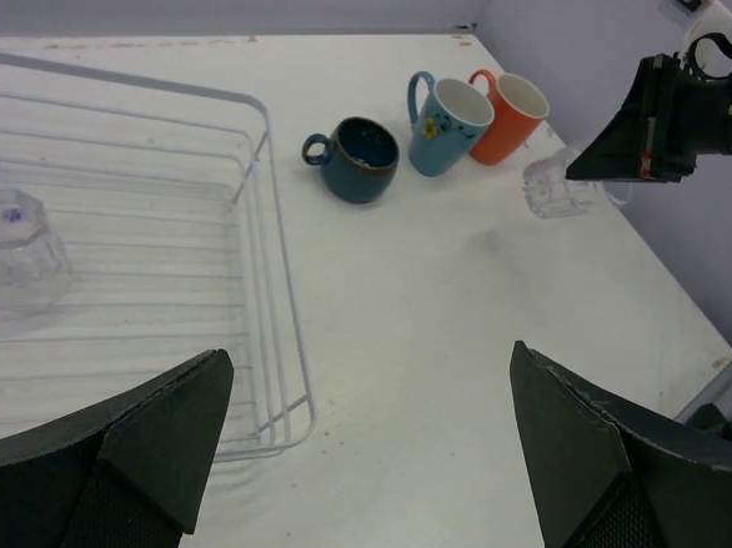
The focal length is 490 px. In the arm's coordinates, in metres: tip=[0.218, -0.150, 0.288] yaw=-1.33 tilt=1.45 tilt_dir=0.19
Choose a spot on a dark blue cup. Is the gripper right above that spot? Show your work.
Dark blue cup: pixel (352, 167)
Spot straight below the gripper: (238, 531)
Error right in the image ≈ 0.050 m
Error up in the image ≈ 0.344 m
Image right, in the arm's axes = (cos(yaw), sin(yaw)) = (cos(-1.33), sin(-1.33)) = (0.238, -0.971)
Image up, in the arm's axes = (-sin(yaw), cos(yaw)) = (0.971, 0.238)
Move = error right * image right + error up * image up = 0.050 * (0.238, -0.971) + 0.344 * (0.971, 0.238) = (0.346, 0.033) m
New position = tip + move = (0.218, -0.150) + (0.346, 0.033) = (0.564, -0.117) m
Distance to move = sqrt(0.346^2 + 0.033^2) = 0.348 m
Lined up (within 0.02 m)? 0.348 >= 0.02, so no
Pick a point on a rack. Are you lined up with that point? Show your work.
Rack: pixel (150, 171)
Spot straight below the gripper: (238, 531)
Error right in the image ≈ -0.140 m
Error up in the image ≈ 0.315 m
Image right, in the arm's axes = (cos(yaw), sin(yaw)) = (cos(-1.33), sin(-1.33)) = (0.238, -0.971)
Image up, in the arm's axes = (-sin(yaw), cos(yaw)) = (0.971, 0.238)
Move = error right * image right + error up * image up = -0.140 * (0.238, -0.971) + 0.315 * (0.971, 0.238) = (0.273, 0.211) m
New position = tip + move = (0.218, -0.150) + (0.273, 0.211) = (0.491, 0.061) m
Distance to move = sqrt(0.273^2 + 0.211^2) = 0.345 m
Lined up (within 0.02 m)? 0.345 >= 0.02, so no
